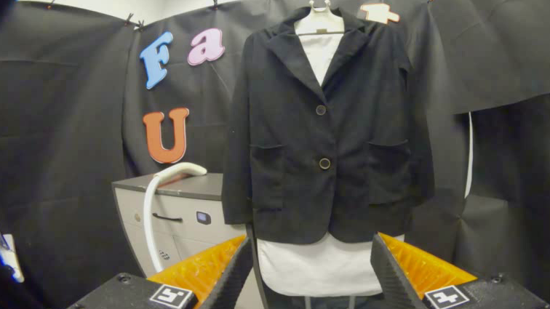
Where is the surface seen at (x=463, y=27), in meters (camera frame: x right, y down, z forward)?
(0.728, -0.602, 0.568)

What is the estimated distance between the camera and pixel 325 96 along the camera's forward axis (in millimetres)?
480

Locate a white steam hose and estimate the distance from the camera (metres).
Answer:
[149,217], 0.544 metres

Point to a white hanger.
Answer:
[319, 17]

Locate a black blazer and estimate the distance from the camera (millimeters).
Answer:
(325,137), 475 millimeters

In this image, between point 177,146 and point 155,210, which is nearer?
point 155,210

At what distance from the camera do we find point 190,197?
1.932 ft

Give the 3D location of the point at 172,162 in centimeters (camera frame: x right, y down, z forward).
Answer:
(-53.7, 5.0, 113.0)

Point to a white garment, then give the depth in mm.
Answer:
[319,267], 454 mm

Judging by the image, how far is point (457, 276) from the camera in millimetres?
71

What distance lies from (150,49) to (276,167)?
1.23 m

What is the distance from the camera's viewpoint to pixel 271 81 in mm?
521

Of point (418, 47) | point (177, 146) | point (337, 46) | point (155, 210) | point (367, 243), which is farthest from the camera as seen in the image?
point (177, 146)

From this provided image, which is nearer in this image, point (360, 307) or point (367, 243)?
point (367, 243)

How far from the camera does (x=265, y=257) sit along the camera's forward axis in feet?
1.62

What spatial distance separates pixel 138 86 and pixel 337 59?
1174mm

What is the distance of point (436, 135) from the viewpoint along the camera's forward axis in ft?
2.77

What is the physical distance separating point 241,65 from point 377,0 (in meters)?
0.91

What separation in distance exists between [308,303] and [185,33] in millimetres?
1524

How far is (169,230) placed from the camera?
627 mm

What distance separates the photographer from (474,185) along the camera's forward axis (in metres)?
0.75
